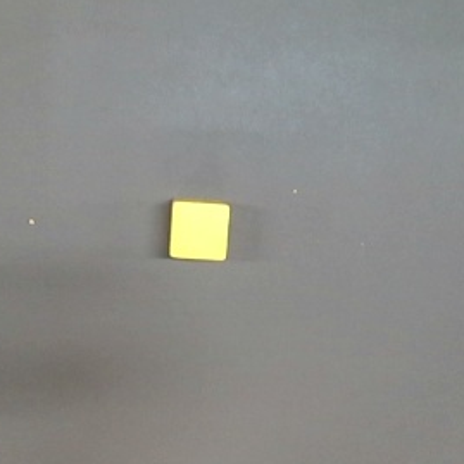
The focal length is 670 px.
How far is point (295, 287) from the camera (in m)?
0.64
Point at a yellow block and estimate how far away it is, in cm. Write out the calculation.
Position in the image: (199, 223)
Edge pixels: (197, 260), (201, 203)
Span in the image = √((201 − 197)² + (260 − 203)²) = 57 px
True span ≈ 5.0 cm
Depth = focal length × true span / span in the image = 670 × 5.0 / 57 = 58.8 cm
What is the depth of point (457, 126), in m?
0.61
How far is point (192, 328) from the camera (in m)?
0.65
